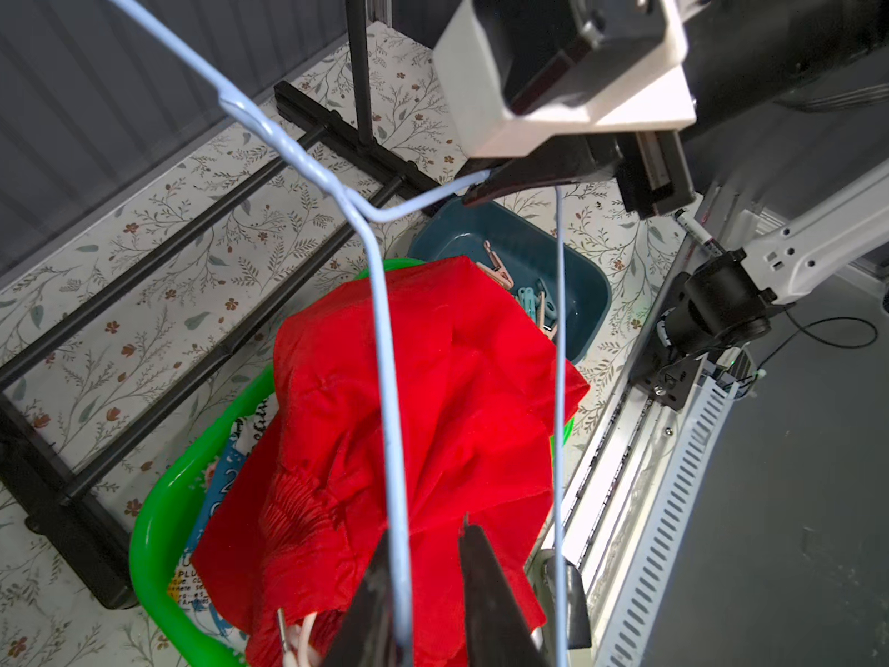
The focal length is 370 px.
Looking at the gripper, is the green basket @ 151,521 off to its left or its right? I'm going with left.
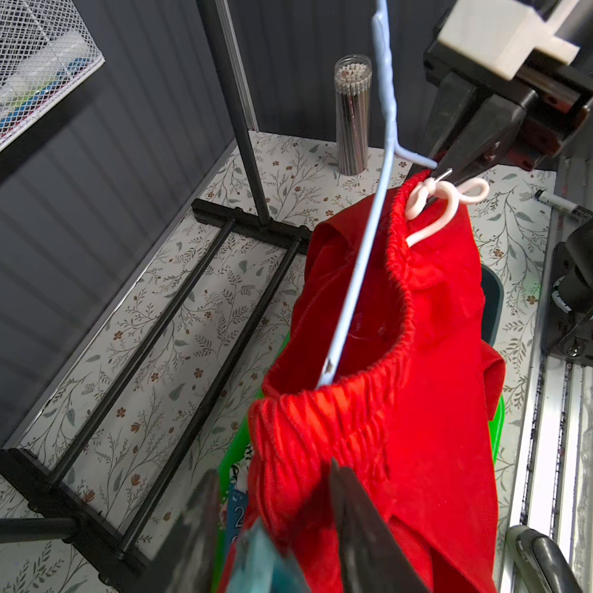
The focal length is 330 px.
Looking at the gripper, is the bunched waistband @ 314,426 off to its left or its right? I'm going with right.
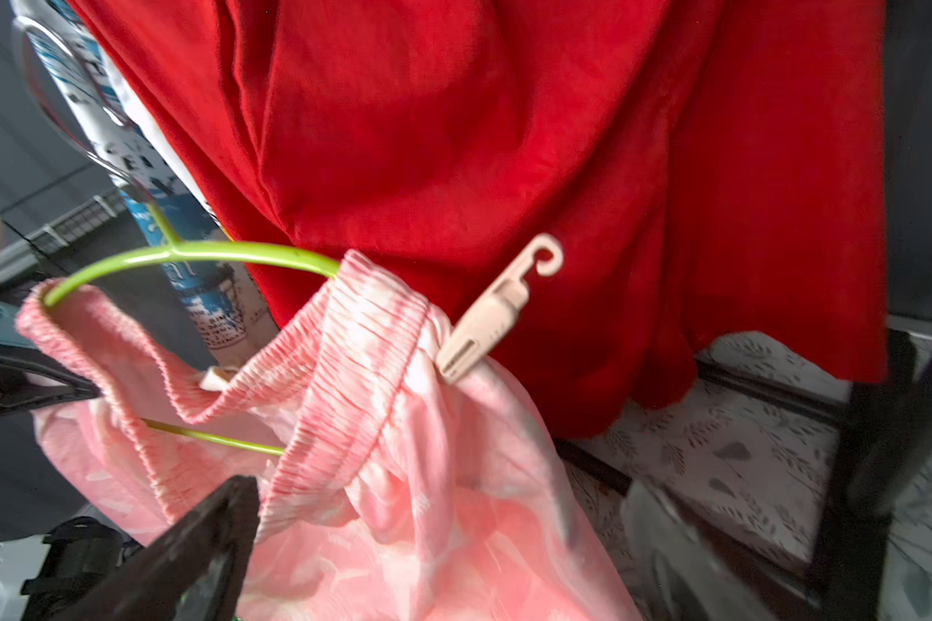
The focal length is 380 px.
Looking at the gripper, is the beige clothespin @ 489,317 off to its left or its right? I'm going with right.
